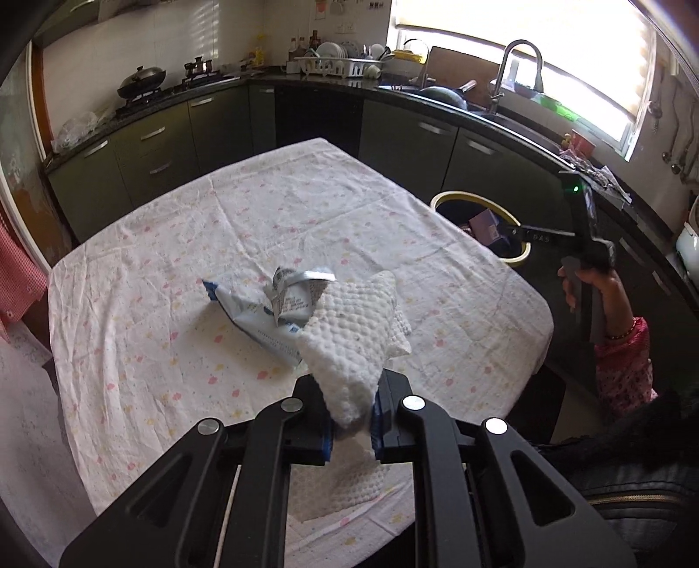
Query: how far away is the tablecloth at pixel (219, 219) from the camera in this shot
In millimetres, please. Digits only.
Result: 364
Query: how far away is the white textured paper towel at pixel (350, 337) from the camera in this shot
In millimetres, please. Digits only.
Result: 89
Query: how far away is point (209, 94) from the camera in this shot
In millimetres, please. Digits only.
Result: 1073
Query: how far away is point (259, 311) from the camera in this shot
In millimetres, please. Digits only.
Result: 244
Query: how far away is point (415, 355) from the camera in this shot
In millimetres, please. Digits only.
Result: 252
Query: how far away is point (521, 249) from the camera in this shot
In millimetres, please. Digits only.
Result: 482
